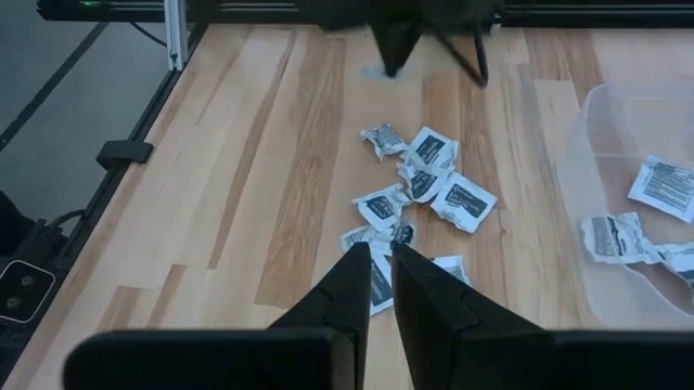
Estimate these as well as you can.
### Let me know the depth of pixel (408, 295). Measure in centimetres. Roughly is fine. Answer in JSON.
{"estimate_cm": 8}

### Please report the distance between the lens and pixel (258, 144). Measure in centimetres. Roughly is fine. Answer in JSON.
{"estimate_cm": 40}

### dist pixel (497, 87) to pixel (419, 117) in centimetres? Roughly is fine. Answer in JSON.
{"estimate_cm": 11}

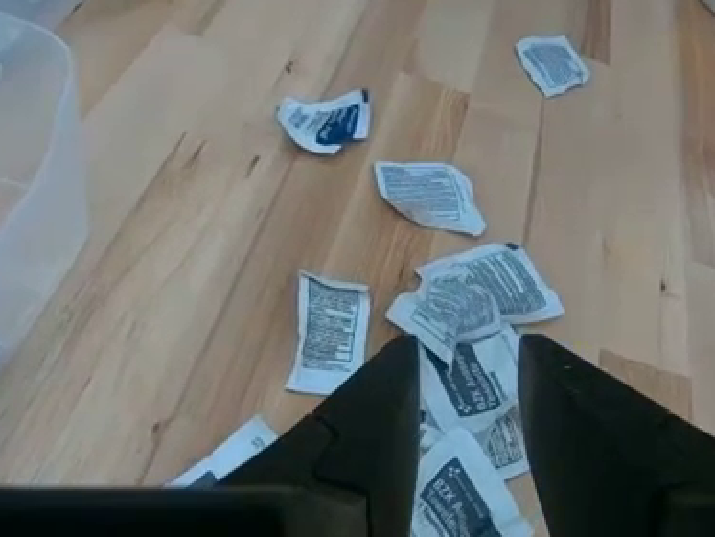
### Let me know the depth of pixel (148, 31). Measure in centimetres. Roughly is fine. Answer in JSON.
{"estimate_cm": 34}

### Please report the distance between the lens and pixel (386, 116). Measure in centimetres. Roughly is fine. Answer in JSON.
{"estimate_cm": 34}

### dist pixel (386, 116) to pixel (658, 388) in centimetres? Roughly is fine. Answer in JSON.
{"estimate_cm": 19}

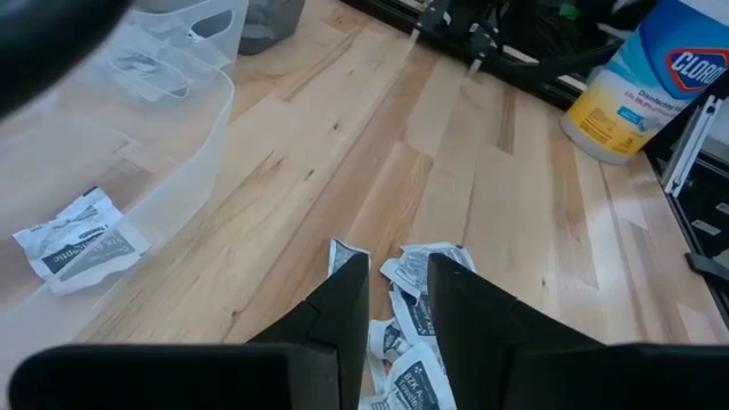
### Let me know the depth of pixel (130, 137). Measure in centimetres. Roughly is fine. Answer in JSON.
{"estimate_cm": 26}

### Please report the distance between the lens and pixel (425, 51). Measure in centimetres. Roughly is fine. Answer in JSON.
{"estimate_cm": 56}

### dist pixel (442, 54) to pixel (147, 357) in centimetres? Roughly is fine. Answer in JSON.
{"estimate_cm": 62}

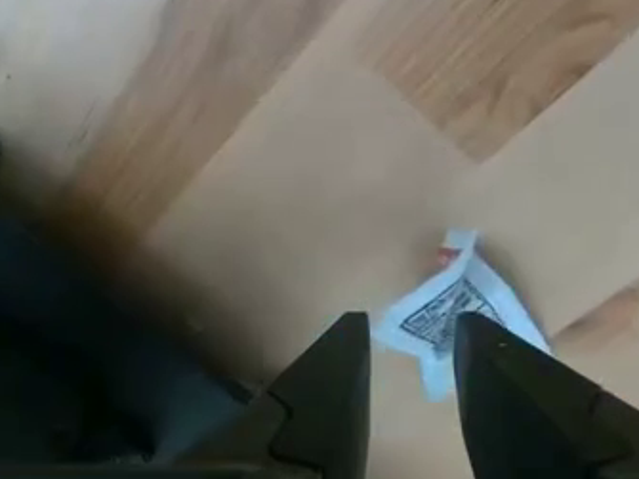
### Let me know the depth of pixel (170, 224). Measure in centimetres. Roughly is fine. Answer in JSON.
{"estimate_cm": 14}

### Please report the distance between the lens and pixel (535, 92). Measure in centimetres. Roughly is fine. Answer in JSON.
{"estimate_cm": 11}

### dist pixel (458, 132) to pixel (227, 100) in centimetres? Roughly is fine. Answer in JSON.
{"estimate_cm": 5}

